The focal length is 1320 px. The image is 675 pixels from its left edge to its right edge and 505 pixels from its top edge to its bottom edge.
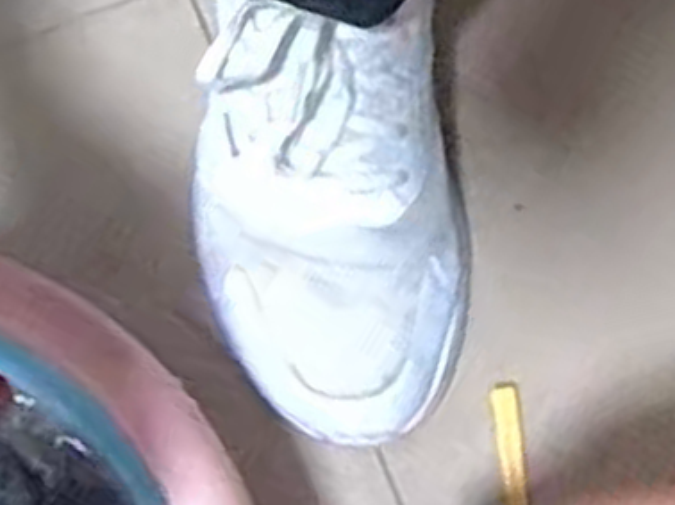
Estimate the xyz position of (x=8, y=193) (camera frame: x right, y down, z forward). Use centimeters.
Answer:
(-14.2, -2.5, 56.6)

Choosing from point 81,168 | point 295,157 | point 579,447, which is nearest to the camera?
point 295,157

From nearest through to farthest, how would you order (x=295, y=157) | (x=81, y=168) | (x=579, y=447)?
(x=295, y=157)
(x=579, y=447)
(x=81, y=168)

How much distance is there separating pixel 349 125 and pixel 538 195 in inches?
4.31

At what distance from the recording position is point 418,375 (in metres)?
0.489

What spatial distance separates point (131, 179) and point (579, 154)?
194 millimetres

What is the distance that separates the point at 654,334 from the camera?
52.8 centimetres

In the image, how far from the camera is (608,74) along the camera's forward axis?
1.820ft

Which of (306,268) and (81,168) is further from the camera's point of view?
(81,168)

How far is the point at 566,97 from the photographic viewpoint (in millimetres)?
551

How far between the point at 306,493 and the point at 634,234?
16.7cm

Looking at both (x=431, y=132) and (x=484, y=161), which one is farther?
(x=484, y=161)

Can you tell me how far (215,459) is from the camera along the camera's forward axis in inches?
16.44

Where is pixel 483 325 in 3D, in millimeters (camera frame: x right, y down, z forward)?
(58, 29, 530)

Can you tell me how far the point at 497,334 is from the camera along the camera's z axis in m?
0.529

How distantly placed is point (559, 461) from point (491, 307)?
0.065 metres

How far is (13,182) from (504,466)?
238mm

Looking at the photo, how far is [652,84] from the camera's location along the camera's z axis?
55.4 centimetres

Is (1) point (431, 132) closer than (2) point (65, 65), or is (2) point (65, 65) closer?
(1) point (431, 132)

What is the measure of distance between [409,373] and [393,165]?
0.076 metres

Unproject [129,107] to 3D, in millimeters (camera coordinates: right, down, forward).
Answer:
(-91, -64, 579)

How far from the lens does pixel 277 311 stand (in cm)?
46.7

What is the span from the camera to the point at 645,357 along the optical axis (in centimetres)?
52.7
